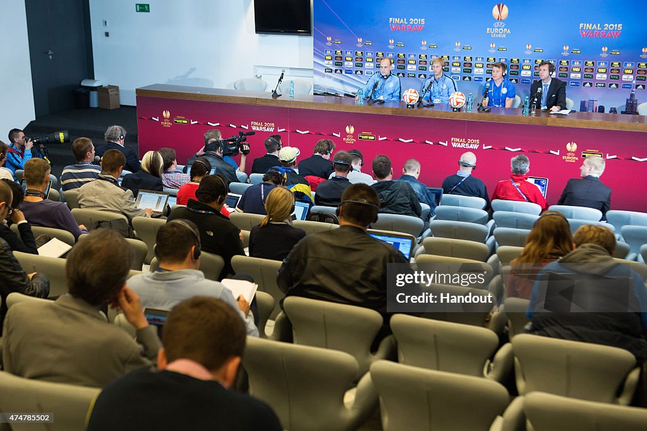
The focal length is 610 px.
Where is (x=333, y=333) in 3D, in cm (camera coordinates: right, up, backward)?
(5, -55, -284)

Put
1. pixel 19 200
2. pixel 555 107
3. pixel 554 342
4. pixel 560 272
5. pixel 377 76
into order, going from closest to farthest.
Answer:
pixel 554 342 < pixel 560 272 < pixel 19 200 < pixel 555 107 < pixel 377 76

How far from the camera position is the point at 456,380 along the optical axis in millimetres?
2127

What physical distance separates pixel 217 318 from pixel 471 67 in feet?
31.7

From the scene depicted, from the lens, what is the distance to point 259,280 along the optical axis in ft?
11.8

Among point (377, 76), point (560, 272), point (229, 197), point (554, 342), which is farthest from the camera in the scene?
point (377, 76)

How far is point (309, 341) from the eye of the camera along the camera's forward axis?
2.93 m

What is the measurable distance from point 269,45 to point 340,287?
9.32m

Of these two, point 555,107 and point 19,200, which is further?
point 555,107

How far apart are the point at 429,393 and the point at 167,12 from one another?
37.5 ft

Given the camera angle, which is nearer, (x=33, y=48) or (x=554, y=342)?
(x=554, y=342)

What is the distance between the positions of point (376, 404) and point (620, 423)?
102 cm

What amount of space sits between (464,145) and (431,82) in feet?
4.61

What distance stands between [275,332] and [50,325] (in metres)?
1.30

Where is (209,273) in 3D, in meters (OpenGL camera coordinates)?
(-0.69, -0.35, -3.71)

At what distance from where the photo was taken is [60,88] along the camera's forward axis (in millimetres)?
11969

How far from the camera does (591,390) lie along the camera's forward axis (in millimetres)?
2521

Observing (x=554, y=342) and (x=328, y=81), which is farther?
(x=328, y=81)

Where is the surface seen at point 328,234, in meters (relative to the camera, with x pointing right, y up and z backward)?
(0.03, -0.10, -3.09)

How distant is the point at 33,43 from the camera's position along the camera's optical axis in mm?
11039

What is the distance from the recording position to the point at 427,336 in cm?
271

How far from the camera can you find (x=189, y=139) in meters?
9.12

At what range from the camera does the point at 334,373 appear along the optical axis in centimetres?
227
